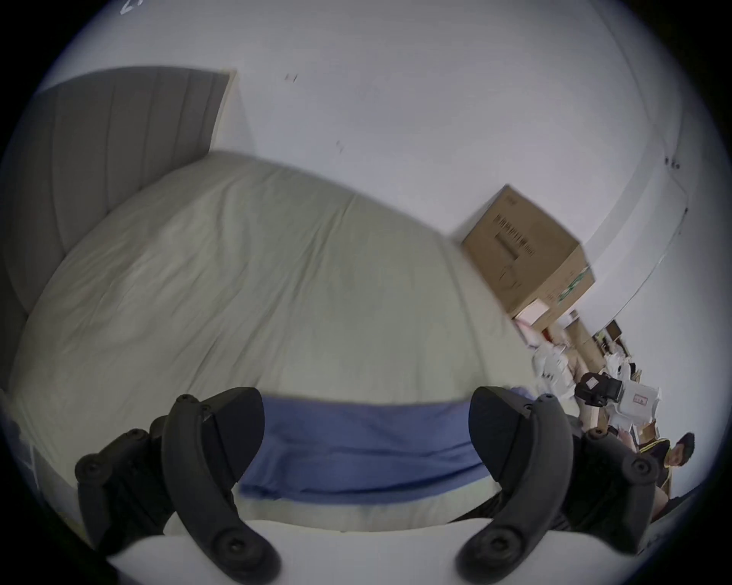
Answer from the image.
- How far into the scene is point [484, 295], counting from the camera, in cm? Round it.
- 88 cm
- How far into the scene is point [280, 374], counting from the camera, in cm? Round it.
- 28 cm
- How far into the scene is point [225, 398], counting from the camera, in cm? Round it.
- 7 cm
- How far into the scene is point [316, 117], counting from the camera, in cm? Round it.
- 72 cm
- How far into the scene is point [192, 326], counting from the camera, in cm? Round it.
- 25 cm
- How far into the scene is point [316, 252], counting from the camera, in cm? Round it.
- 50 cm
